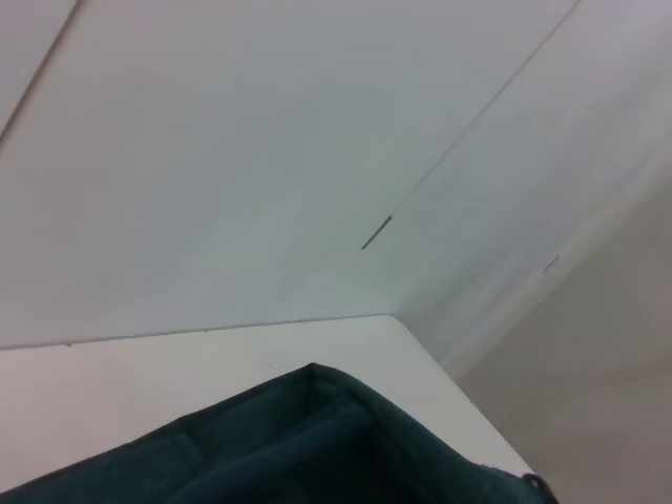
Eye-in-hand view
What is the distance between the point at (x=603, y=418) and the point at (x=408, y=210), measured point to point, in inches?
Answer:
About 46in.
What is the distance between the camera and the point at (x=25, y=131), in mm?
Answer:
About 282mm.
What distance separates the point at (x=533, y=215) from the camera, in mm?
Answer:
About 919mm.
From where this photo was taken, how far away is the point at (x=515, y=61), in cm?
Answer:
About 52cm.
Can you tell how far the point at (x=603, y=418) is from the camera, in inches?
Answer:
About 61in.
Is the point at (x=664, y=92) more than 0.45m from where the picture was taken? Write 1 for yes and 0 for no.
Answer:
1
